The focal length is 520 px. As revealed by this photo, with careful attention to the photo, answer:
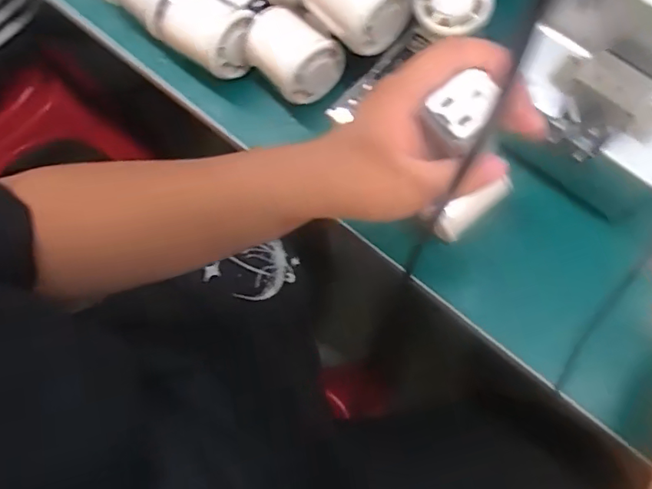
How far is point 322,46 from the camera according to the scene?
37.5 centimetres

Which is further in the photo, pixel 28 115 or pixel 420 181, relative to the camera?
pixel 28 115

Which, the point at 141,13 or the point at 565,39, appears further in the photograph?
the point at 141,13

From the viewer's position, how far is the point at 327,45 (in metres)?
0.376

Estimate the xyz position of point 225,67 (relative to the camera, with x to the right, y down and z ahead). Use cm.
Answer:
(-7.8, -14.3, 41.8)

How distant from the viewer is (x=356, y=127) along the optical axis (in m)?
0.258

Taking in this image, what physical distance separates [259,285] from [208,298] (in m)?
0.050

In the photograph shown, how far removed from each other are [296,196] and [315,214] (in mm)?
15

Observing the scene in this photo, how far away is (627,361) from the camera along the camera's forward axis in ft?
1.133

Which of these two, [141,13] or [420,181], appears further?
[141,13]

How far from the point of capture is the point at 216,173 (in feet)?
1.027

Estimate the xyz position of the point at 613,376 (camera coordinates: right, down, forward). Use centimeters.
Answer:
(19.9, 9.0, 34.9)

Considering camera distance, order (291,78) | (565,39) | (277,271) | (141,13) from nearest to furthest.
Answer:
(565,39), (291,78), (141,13), (277,271)

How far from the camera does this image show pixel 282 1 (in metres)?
0.395

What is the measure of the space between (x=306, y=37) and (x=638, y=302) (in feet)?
1.002

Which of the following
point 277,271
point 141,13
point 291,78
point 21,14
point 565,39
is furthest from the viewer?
point 21,14

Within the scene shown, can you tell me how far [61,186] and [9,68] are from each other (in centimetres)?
55.6

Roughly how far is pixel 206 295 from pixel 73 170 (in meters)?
0.224

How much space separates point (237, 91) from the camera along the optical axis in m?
0.439

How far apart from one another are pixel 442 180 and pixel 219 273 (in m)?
0.352

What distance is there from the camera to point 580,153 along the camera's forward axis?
0.312 metres

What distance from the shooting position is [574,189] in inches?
14.20

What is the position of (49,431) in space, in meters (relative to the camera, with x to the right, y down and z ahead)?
(-0.117, 0.078, 0.259)
